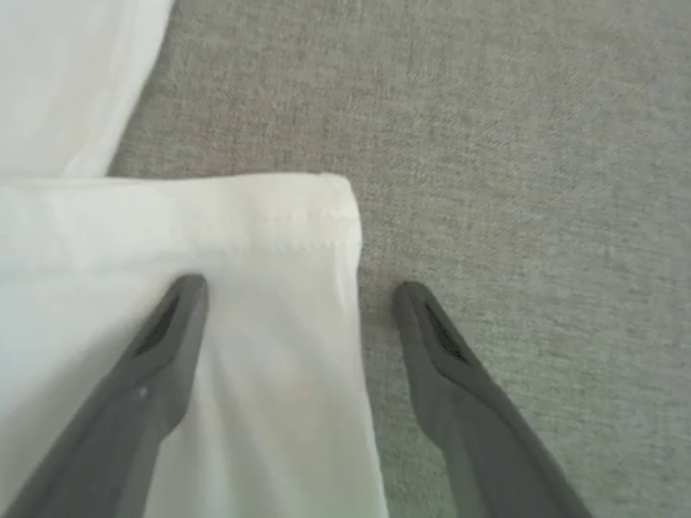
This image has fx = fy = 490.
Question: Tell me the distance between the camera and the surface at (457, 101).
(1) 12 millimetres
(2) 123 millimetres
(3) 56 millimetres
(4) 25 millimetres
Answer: 2

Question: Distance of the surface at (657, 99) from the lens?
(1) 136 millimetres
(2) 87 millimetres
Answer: 1

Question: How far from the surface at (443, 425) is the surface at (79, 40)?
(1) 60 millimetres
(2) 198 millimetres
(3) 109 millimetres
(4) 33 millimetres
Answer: 3

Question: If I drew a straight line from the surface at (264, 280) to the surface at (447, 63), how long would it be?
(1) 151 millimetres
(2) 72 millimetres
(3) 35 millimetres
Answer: 2

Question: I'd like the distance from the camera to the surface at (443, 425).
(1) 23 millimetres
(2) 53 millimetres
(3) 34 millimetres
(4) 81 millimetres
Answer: 4

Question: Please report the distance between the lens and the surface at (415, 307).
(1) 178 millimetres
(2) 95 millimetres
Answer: 2

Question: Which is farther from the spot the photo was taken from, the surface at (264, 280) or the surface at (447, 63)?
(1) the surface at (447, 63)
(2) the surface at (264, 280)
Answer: 1

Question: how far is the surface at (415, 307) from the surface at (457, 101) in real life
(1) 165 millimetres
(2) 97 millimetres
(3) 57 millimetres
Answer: 3

